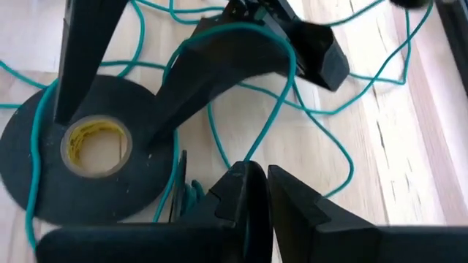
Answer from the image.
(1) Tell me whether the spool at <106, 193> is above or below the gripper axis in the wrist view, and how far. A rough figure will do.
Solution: Down: 2 centimeters.
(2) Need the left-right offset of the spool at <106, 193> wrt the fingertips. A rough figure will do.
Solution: Left: 8 centimeters.
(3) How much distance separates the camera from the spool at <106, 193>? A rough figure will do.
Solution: 12 centimeters.
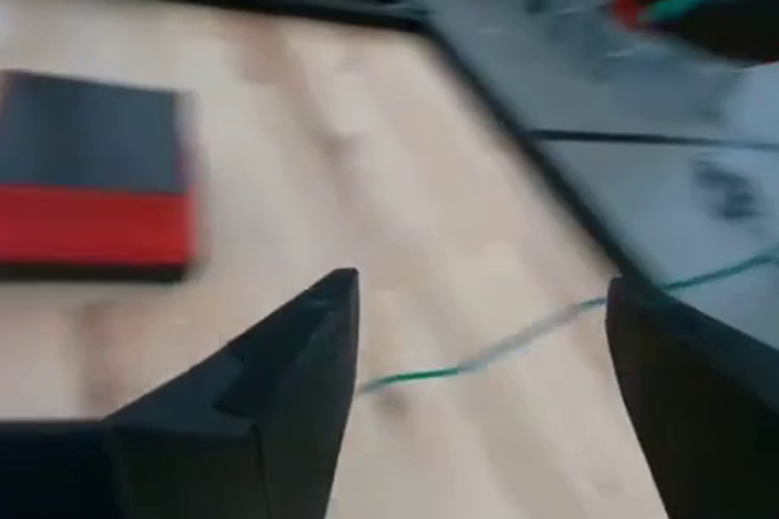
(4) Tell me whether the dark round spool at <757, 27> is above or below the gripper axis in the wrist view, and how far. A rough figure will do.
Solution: Up: 4 centimeters.
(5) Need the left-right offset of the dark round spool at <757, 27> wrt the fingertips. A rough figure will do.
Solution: Right: 8 centimeters.
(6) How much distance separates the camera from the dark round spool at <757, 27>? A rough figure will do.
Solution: 17 centimeters.
